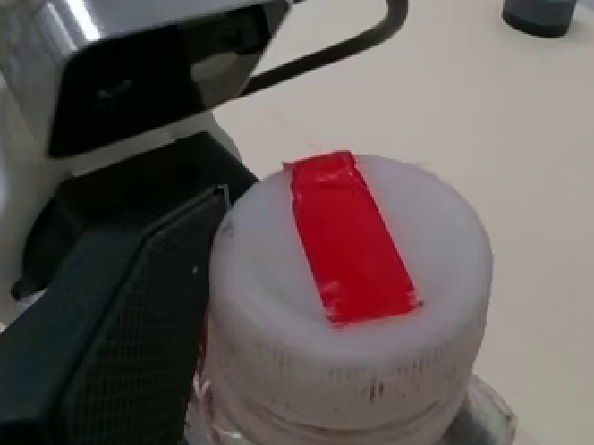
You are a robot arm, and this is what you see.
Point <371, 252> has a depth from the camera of 0.100 meters.
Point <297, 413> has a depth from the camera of 0.099 meters.
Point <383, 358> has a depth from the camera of 0.092 meters.
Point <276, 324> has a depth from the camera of 0.094 meters.
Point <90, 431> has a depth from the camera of 0.067 meters.
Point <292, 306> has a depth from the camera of 0.096 meters.
